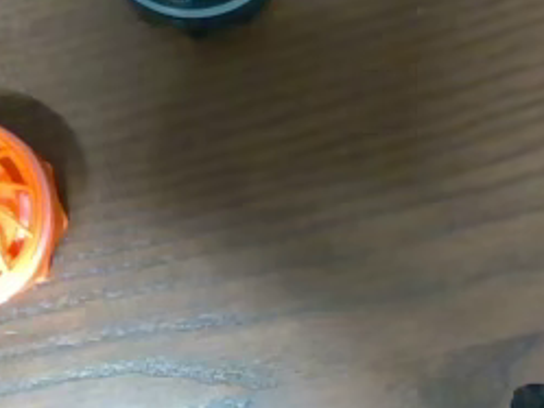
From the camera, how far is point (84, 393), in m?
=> 0.195 meters.
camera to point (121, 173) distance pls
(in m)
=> 0.201 meters.
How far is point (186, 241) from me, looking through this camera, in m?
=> 0.200 meters.
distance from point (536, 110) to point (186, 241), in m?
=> 0.102 meters.
